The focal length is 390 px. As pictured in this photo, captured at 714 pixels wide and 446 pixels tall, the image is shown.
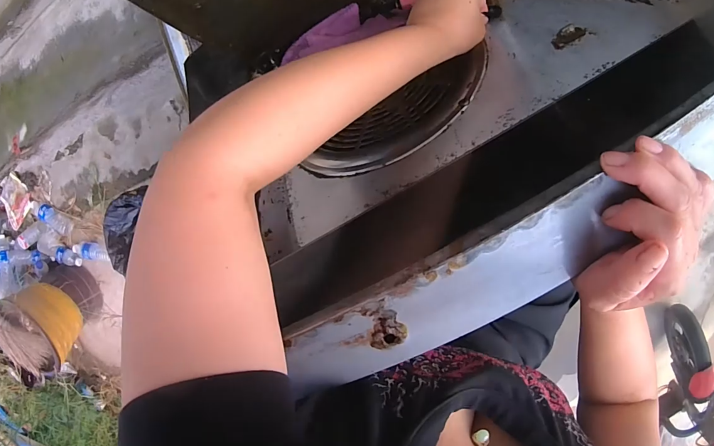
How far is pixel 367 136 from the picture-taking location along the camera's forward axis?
35.7 centimetres

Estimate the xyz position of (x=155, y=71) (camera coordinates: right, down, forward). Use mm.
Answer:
(-543, -401, 878)

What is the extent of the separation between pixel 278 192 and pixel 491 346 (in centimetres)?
33.6

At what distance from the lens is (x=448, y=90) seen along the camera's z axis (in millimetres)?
333

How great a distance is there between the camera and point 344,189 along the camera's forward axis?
341 mm

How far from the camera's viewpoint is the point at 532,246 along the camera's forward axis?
0.181 m

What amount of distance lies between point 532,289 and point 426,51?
188mm

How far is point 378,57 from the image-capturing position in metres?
0.249

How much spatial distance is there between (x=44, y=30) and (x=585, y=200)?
1142mm

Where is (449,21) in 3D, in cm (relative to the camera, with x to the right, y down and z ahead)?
(7.4, -16.0, 27.3)

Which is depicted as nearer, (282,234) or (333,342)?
(333,342)

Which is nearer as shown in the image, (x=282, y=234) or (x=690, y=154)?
(x=690, y=154)

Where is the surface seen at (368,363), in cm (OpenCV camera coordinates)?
(0.7, 8.4, 22.2)

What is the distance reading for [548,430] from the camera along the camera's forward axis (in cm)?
21.9

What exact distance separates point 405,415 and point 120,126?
1106 millimetres

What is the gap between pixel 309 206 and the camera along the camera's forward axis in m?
0.352

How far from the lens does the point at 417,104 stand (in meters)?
0.343

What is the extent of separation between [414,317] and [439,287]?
24mm

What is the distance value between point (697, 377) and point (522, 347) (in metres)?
1.058

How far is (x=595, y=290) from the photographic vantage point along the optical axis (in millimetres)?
171
